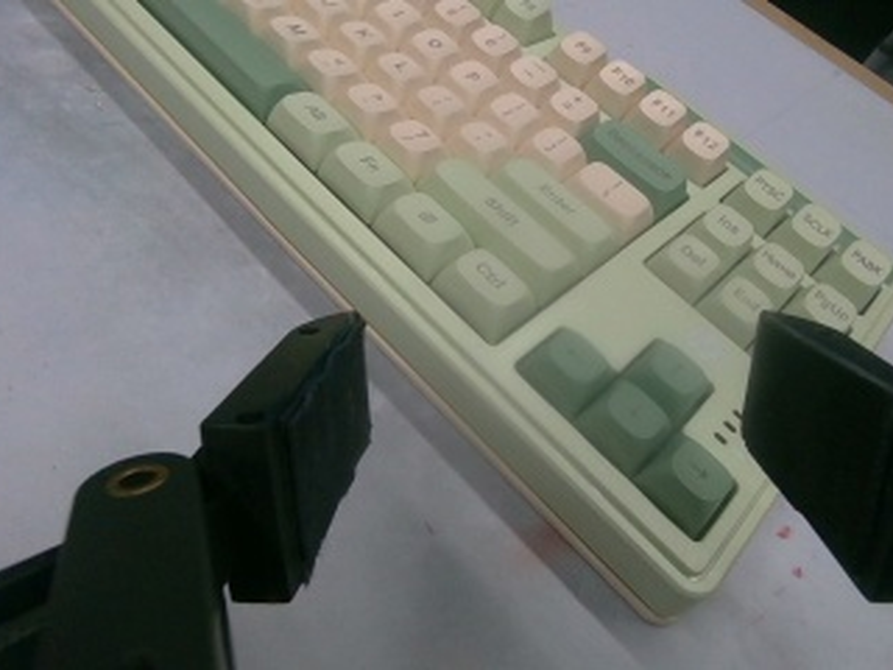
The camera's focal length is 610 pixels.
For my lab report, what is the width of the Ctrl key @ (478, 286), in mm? The Ctrl key @ (478, 286): about 22 mm.
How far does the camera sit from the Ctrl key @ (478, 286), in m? Roughly 0.150 m.
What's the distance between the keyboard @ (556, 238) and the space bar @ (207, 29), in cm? Close to 12.1 cm.
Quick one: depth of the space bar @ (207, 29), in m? About 0.178 m.
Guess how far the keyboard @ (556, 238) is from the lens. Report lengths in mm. That's 170 mm.
